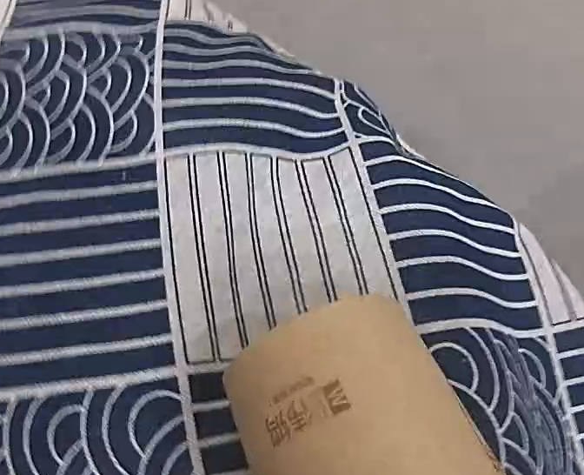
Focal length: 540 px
the spot at pixel (107, 429) to the spot at pixel (131, 5) straight line (centimeters)	17.7
the spot at pixel (547, 23) depth (from camera) (centimeters)	63.0
closest between the spot at pixel (303, 393) and the spot at pixel (344, 194)	spot at pixel (303, 393)
depth of the spot at pixel (107, 429) (centimeters)	13.7
the spot at pixel (95, 344) distance to camera (centimeters)	14.8
the spot at pixel (303, 393) ↔ the spot at pixel (82, 226) distance (centimeters)	9.9
distance camera to the spot at pixel (131, 5) (centimeters)	21.7
